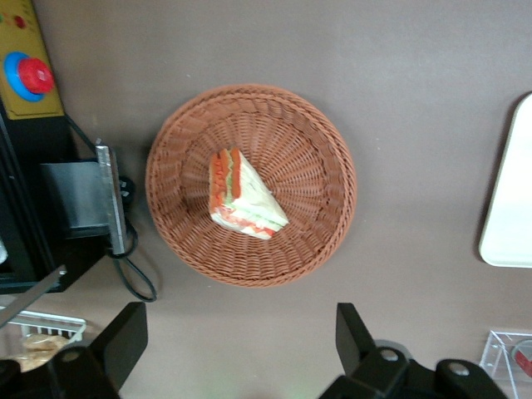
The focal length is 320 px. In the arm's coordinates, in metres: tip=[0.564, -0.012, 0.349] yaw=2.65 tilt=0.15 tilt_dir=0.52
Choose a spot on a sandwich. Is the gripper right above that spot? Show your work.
Sandwich: at (243, 205)
Where the gripper would land: (275, 176)
Gap right in the image ~ -0.033 m
Gap up in the image ~ -0.013 m
Image right, in the arm's axes = (cos(yaw), sin(yaw)) = (cos(2.65), sin(2.65)) = (-0.882, 0.472)
Image up, in the arm's axes = (-sin(yaw), cos(yaw)) = (-0.472, -0.882)
Move = gap right * image right + gap up * image up = -0.033 * (-0.882, 0.472) + (-0.013) * (-0.472, -0.882) = (0.035, -0.004) m
New position = tip + move = (0.564, -0.012) + (0.035, -0.004) = (0.599, -0.016) m
Length of the move = sqrt(0.035**2 + (-0.004)**2) = 0.035 m
Lined up (within 0.02 m)? 0.035 >= 0.02, so no
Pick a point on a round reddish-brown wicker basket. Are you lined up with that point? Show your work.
Round reddish-brown wicker basket: at (296, 150)
Where the gripper would land: (275, 176)
Gap right in the image ~ 0.029 m
Gap up in the image ~ 0.038 m
Image right, in the arm's axes = (cos(yaw), sin(yaw)) = (cos(2.65), sin(2.65)) = (-0.882, 0.472)
Image up, in the arm's axes = (-sin(yaw), cos(yaw)) = (-0.472, -0.882)
Move = gap right * image right + gap up * image up = 0.029 * (-0.882, 0.472) + 0.038 * (-0.472, -0.882) = (-0.044, -0.020) m
New position = tip + move = (0.564, -0.012) + (-0.044, -0.020) = (0.520, -0.032) m
Length of the move = sqrt((-0.044)**2 + (-0.020)**2) = 0.048 m
Lined up (within 0.02 m)? 0.048 >= 0.02, so no
